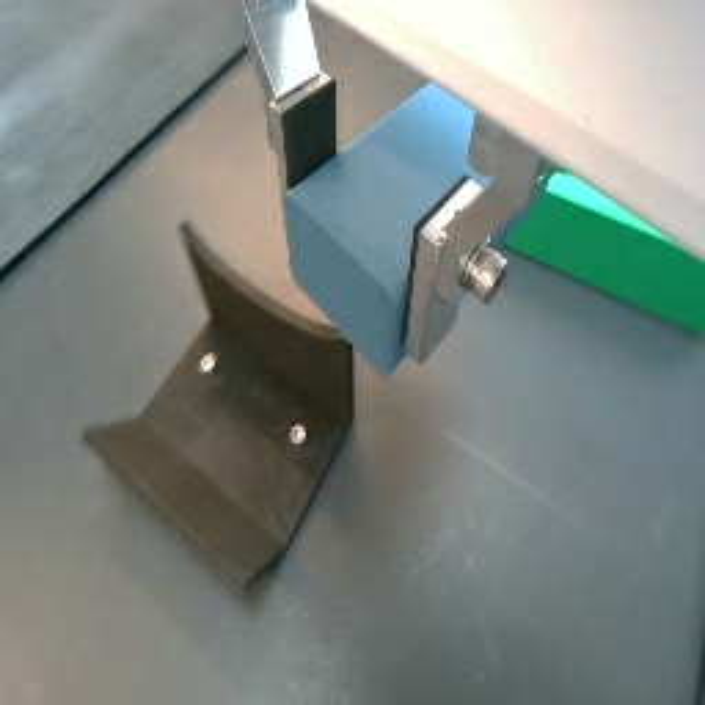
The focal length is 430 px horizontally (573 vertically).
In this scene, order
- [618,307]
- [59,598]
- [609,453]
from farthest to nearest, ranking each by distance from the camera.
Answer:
1. [618,307]
2. [609,453]
3. [59,598]

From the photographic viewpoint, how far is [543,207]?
30.8cm

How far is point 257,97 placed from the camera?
0.44 meters

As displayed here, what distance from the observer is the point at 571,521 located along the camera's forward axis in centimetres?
25.1

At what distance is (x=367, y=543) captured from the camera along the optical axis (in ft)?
0.82

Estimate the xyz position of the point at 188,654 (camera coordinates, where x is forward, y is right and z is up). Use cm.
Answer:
(22.7, -8.3, -12.0)

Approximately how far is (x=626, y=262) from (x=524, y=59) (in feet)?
0.95

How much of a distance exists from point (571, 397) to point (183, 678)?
0.871ft

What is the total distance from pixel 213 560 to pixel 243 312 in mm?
113

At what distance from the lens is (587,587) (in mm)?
235

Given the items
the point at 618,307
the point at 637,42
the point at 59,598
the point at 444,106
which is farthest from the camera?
the point at 618,307

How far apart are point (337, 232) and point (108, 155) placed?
347mm

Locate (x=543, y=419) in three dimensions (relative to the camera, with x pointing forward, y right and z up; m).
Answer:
(0.279, 0.130, -0.033)

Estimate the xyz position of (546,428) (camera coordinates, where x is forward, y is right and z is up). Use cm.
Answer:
(27.6, 13.1, -3.7)

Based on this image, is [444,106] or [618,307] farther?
[618,307]

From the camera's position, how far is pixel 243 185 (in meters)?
0.38

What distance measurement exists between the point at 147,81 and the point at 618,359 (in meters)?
0.44

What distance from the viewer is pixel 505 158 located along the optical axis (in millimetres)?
93

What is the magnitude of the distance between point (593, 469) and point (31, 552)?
341mm

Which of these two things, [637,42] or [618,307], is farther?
[618,307]

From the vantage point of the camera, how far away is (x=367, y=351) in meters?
0.15

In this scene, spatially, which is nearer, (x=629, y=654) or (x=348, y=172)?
(x=348, y=172)

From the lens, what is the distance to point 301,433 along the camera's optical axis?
268 mm
